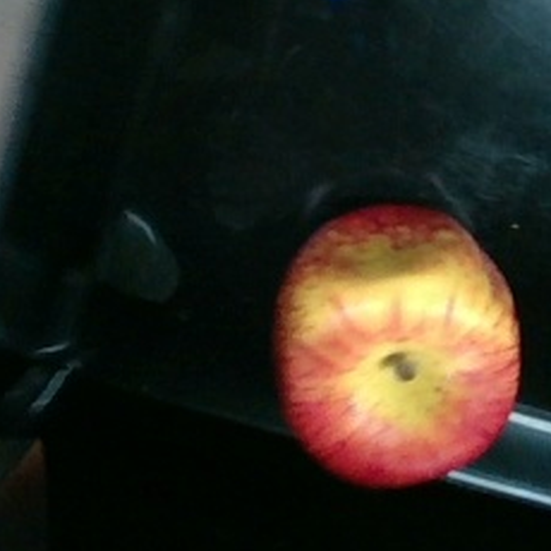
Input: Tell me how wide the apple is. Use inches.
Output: 2.6 inches
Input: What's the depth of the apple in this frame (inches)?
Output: 9.4 inches
